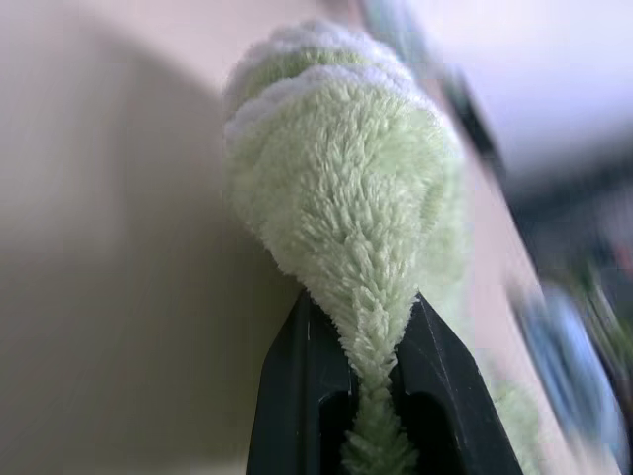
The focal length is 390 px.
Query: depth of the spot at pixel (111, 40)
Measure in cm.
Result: 12.7 cm.
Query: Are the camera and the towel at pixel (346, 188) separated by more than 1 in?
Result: Yes.
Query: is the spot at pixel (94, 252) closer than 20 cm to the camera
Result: Yes.
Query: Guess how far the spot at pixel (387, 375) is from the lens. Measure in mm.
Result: 61 mm.
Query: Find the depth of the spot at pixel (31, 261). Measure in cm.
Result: 8.1 cm.
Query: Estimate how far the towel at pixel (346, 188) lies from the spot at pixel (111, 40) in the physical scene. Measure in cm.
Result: 11.0 cm.
